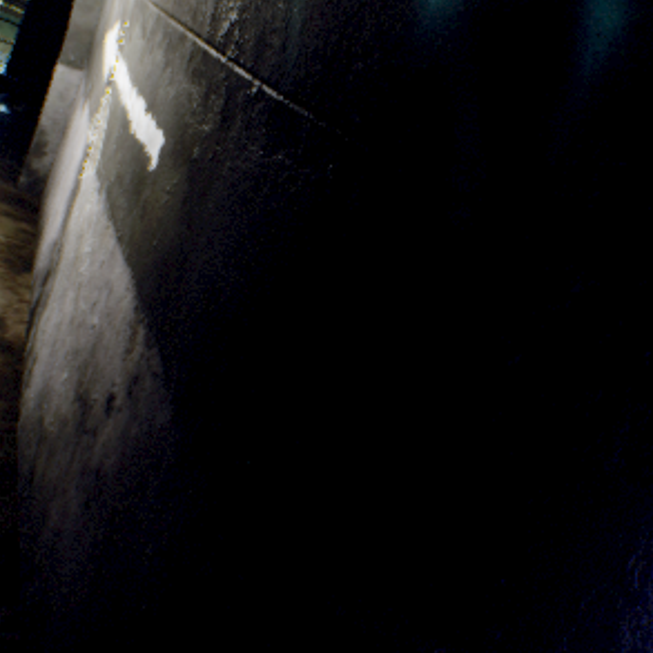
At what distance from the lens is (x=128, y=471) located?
231cm

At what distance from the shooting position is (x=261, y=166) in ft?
5.95

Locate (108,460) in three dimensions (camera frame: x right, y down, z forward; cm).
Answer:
(-72, 42, 246)

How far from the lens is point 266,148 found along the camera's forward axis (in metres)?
1.79

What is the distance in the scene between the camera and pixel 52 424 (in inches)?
126

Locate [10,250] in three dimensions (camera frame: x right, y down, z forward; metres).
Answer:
(-2.44, -0.62, 5.56)

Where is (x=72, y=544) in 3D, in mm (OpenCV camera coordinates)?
(-871, 730, 2590)

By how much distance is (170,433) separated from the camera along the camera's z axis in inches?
83.2

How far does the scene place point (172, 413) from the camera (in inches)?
83.5

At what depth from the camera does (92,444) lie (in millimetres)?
2619

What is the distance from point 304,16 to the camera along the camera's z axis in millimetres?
1581

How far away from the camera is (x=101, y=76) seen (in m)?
4.81
